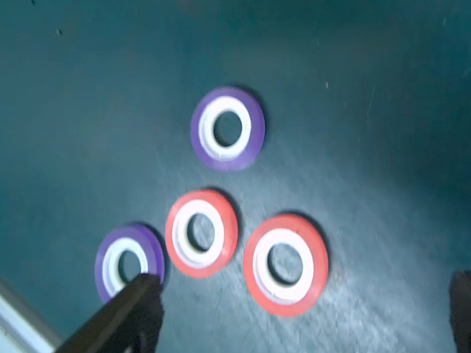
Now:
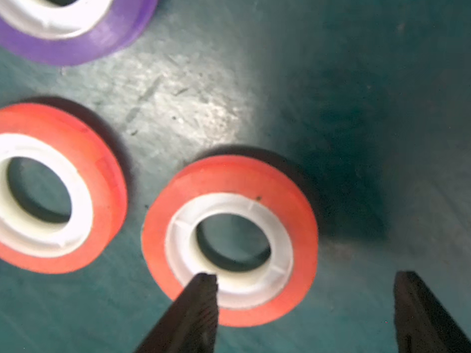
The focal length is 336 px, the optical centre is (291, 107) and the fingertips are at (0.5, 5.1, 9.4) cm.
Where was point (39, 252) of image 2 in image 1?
[193, 265]
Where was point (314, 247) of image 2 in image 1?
[324, 263]
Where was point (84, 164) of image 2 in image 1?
[224, 216]
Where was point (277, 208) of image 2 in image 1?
[307, 241]
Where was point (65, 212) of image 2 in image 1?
[208, 247]
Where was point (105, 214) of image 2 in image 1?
[227, 244]
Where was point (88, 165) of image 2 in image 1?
[225, 217]
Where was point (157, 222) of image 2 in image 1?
[250, 248]
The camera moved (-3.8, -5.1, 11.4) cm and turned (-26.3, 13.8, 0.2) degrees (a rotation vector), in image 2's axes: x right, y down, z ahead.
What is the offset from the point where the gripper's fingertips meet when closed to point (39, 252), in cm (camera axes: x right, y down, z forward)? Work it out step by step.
Same point in image 1: (193, 265)
Lens distortion: small
With the camera's turn undone = (193, 265) rotated by (26.3, -13.8, -0.2) degrees = (112, 107)
Disparity in y = 107 - 252 = -145 px
Pixels from centre = 107 - 107 = 0 px
Depth = (focal length × move down - pixels from centre × move ahead) / disparity = (336 × (-5.1) - 0 × 11.4) / (-145) = (-1713.6 - 0) / (-145) = -1713.6 / (-145) = 11.8 cm
Right of the camera ≈ -8.9 cm
Down from the camera ≈ 4.7 cm
Offset = (right, down, depth) - fingertips = (-8.9, 4.7, 11.8) - (0.5, 5.1, 9.4) = (-9.4, -0.4, 2.4) cm
Between the fingers? no
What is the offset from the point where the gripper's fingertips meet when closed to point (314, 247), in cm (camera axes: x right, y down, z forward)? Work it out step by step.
Same point in image 1: (324, 263)
Lens distortion: small
With the camera's turn undone = (324, 263) rotated by (26.3, -13.8, -0.2) degrees = (242, 99)
Disparity in y = 99 - 247 = -148 px
Pixels from centre = 99 - 107 = -8 px
Depth = (focal length × move down - pixels from centre × move ahead) / disparity = (336 × (-5.1) - (-8) × 11.4) / (-148) = (-1713.6 - (-91.2)) / (-148) = -1622.4 / (-148) = 11.0 cm
Right of the camera ≈ 0.8 cm
Down from the camera ≈ 4.2 cm
Offset = (right, down, depth) - fingertips = (0.8, 4.2, 11.0) - (0.5, 5.1, 9.4) = (0.3, -0.9, 1.6) cm
Between the fingers? no
